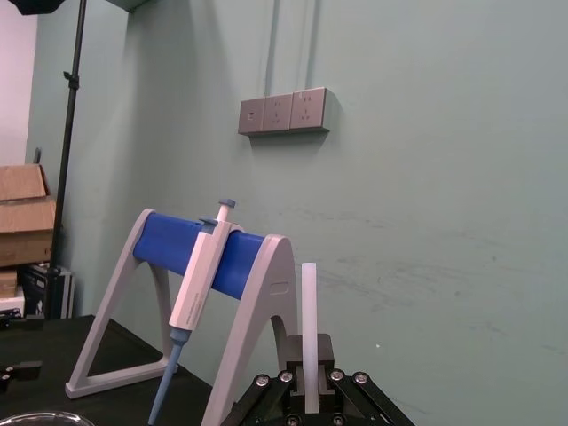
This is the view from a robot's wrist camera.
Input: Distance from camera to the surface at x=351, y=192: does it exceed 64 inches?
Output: No.
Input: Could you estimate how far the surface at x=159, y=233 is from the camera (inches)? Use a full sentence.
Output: The range from the camera to the surface at x=159, y=233 is 19 inches.
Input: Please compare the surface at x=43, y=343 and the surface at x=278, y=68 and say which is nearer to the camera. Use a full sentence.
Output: Of the surface at x=43, y=343 and the surface at x=278, y=68, the camera is closer to the surface at x=43, y=343.
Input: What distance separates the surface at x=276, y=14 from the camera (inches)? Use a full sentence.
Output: Measured from the camera, the surface at x=276, y=14 is 35 inches away.
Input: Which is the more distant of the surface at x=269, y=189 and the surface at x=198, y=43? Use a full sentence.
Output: Given the surface at x=269, y=189 and the surface at x=198, y=43, the farther one from the lens is the surface at x=198, y=43.
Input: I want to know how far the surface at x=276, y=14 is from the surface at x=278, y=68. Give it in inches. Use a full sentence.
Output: The vector from the surface at x=276, y=14 to the surface at x=278, y=68 has a length of 6 inches.
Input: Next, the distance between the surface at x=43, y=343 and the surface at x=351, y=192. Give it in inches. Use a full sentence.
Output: A string stretched from the surface at x=43, y=343 to the surface at x=351, y=192 would measure 25 inches.
